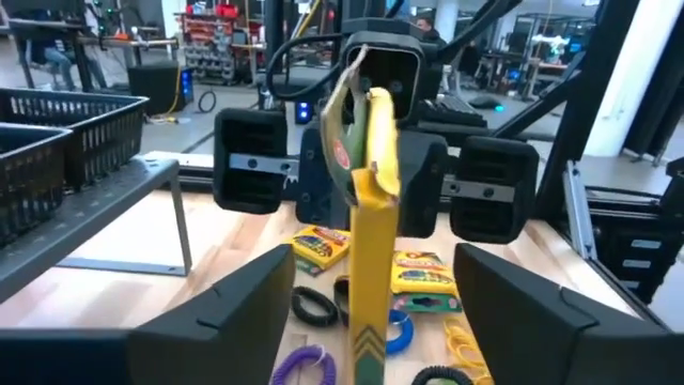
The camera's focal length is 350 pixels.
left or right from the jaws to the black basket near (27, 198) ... Left.
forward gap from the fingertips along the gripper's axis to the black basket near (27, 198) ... 9.6 centimetres.
